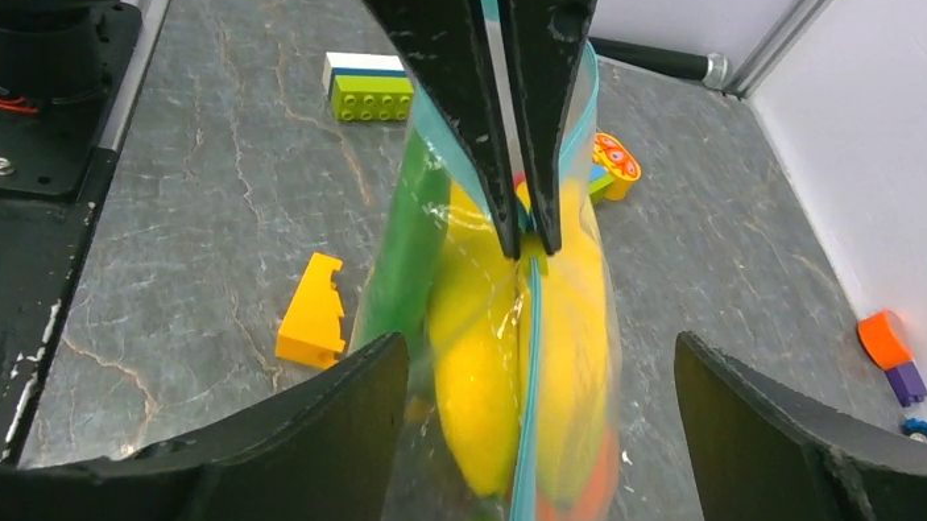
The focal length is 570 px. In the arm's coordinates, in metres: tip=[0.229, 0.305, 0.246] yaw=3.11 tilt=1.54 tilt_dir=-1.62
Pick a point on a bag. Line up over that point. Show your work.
Bag: at (505, 424)
Spot straight below the gripper: (505, 381)
Error right in the image: about 0.004 m
Error up in the image: about -0.009 m
Image right, in the arm's axes = (cos(yaw), sin(yaw)) = (cos(3.11), sin(3.11)) = (-1.000, 0.032)
Image up, in the arm's axes = (-sin(yaw), cos(yaw)) = (-0.032, -1.000)
Move = error right * image right + error up * image up = 0.004 * (-1.000, 0.032) + (-0.009) * (-0.032, -1.000) = (-0.004, 0.009) m
Goal = tip + move = (0.229, 0.305) + (-0.004, 0.009) = (0.225, 0.314) m
Length of the move = sqrt((-0.004)^2 + 0.009^2) = 0.010 m
Lined up already (within 0.02 m)? 0.010 < 0.02, so yes
